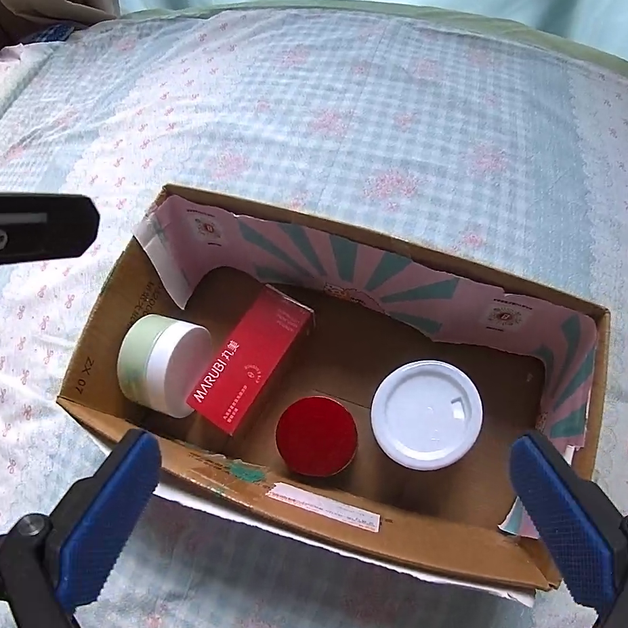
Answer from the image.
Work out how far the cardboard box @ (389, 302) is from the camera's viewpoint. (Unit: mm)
300 mm
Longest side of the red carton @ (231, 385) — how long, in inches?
4.1 in
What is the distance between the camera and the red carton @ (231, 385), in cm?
27.6 cm
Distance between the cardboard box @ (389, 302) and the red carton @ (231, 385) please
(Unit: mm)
127 mm
